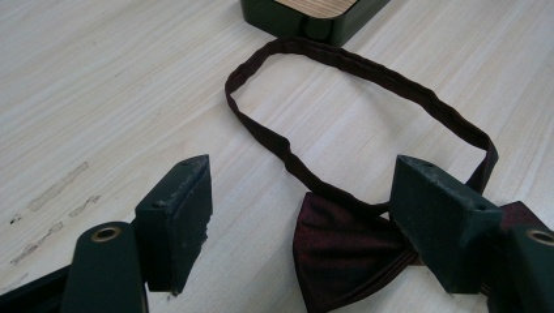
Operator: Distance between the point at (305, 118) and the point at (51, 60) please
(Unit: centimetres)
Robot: 21.4 cm
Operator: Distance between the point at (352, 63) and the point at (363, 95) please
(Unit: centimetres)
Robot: 2.7 cm
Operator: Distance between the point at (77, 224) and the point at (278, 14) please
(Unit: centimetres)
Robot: 18.9 cm
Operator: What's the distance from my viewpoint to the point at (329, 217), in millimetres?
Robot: 141 mm
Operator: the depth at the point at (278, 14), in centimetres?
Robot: 20.8 cm
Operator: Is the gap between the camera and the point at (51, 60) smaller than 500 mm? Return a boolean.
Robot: true
